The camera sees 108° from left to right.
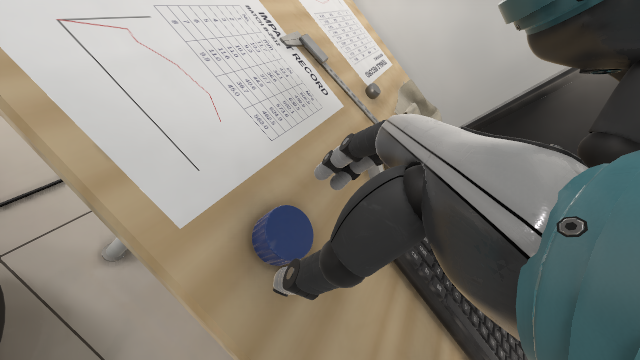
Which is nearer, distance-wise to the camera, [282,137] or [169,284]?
[169,284]

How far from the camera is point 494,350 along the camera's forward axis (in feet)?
1.056

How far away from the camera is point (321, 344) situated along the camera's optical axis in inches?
7.92

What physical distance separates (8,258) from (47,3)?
0.768 m

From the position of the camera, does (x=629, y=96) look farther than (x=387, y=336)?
No

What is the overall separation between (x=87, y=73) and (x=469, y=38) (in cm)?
74.5

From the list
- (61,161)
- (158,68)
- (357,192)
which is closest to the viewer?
(357,192)

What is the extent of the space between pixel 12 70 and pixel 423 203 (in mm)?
255

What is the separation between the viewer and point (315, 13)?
1.508 ft

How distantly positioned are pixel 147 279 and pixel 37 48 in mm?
766

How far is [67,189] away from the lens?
0.701m

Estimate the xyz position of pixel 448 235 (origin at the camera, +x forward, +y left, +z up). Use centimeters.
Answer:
(6.4, -3.5, -1.5)

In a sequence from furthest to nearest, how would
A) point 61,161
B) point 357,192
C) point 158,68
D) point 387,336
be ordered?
point 387,336 > point 158,68 > point 61,161 > point 357,192

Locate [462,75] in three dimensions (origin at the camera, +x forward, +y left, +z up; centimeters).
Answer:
(64.0, -38.6, 28.3)

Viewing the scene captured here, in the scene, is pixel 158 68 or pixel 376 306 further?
pixel 376 306

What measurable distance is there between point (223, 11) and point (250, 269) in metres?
0.312

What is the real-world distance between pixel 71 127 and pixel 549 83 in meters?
0.556

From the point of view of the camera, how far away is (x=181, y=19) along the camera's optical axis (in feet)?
0.828

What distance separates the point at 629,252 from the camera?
3.3cm

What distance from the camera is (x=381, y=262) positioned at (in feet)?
0.298

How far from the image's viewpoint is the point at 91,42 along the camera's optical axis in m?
0.188

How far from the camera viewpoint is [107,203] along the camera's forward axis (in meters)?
0.154

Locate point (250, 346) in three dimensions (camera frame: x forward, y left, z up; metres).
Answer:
(0.169, 0.050, -0.119)
